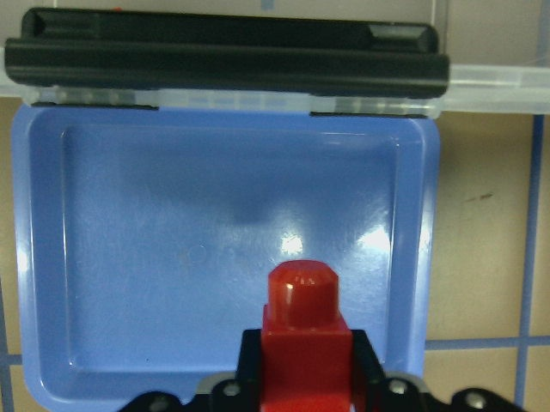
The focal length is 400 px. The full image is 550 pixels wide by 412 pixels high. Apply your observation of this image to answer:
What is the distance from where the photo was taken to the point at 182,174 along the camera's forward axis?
33.5 centimetres

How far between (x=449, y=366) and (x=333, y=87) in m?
0.32

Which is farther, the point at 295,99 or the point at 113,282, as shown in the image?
the point at 113,282

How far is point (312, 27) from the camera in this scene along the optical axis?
167mm

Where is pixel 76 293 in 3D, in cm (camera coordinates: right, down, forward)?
(-17.4, 7.6, 34.2)

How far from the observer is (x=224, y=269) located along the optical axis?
34.7 cm

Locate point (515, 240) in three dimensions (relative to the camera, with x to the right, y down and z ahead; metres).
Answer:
(0.216, 0.032, 0.362)

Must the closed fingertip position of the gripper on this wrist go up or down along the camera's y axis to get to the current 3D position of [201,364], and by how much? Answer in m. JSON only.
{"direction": "down", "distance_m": 0.084}

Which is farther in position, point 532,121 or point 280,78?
point 532,121

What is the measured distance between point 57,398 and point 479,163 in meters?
0.41

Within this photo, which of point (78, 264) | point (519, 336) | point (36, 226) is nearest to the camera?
point (36, 226)

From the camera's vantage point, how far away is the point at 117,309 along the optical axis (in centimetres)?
34.6

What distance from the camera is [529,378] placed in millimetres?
380

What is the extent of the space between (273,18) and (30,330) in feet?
1.02

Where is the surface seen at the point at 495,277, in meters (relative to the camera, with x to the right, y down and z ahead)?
(0.200, 0.066, 0.366)

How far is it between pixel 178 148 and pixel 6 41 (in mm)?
178

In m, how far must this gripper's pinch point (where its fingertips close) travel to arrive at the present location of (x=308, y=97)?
0.10

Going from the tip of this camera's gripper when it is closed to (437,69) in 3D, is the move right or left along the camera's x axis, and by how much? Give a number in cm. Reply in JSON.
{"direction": "right", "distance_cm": 5.4}

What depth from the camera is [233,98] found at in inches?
6.71

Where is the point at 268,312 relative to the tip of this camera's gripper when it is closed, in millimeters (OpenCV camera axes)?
(-16, -15, 0)

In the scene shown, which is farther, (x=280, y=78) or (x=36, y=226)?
(x=36, y=226)

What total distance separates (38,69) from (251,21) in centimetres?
8.8

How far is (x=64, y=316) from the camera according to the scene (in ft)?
1.12

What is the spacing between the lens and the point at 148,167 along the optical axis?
0.33 meters

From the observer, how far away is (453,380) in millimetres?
375

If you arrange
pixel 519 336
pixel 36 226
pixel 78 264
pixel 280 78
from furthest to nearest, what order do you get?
1. pixel 519 336
2. pixel 78 264
3. pixel 36 226
4. pixel 280 78

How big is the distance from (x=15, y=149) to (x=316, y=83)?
257 mm
